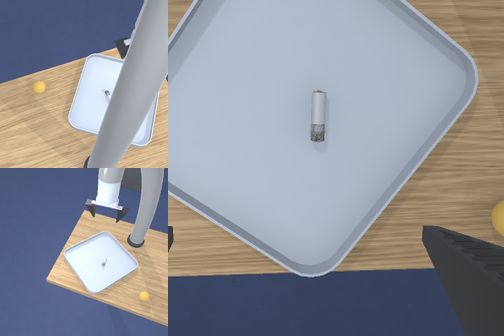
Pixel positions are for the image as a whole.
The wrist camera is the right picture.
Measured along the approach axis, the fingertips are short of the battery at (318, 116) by 26 centimetres.
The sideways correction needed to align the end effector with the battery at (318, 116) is 2 centimetres right.
